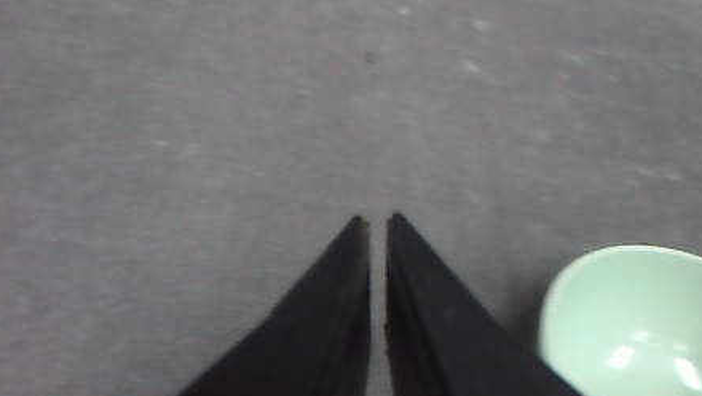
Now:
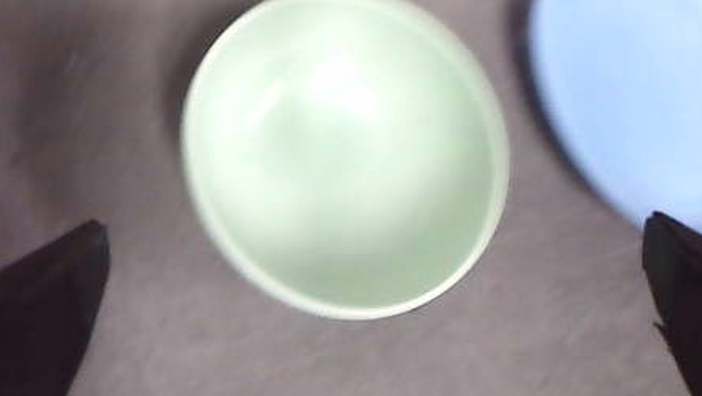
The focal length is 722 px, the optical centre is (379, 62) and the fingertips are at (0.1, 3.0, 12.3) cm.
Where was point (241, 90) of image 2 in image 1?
[593, 328]
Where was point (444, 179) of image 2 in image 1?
out of view
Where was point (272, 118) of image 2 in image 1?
[626, 381]
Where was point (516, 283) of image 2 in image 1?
out of view
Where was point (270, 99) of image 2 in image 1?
[620, 360]
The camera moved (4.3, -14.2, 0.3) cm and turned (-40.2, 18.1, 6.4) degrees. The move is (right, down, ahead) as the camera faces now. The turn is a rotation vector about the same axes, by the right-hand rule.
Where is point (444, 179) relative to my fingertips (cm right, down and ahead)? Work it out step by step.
Match in image 1: out of view, so can't triangulate
Depth ≈ 33.0 cm
Right of the camera = (x - centre x) · depth / focal length = (444 - 379) · 33.0 / 722 = 3.0 cm
Down from the camera = (y - centre y) · depth / focal length = (179 - 62) · 33.0 / 722 = 5.3 cm
Offset = (right, down, depth) - fingertips = (3.0, 5.3, 33.0) - (0.1, 3.0, 12.3) = (2.9, 2.3, 20.7) cm
Is that point where the fingertips would close? no
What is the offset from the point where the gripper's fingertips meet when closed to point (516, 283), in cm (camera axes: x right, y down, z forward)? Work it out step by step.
Match in image 1: out of view, so can't triangulate
Depth ≈ 35.9 cm
Right of the camera = (x - centre x) · depth / focal length = (516 - 379) · 35.9 / 722 = 6.8 cm
Down from the camera = (y - centre y) · depth / focal length = (283 - 62) · 35.9 / 722 = 11.0 cm
Offset = (right, down, depth) - fingertips = (6.8, 11.0, 35.9) - (0.1, 3.0, 12.3) = (6.7, 8.0, 23.6) cm
Is that point where the fingertips would close? no
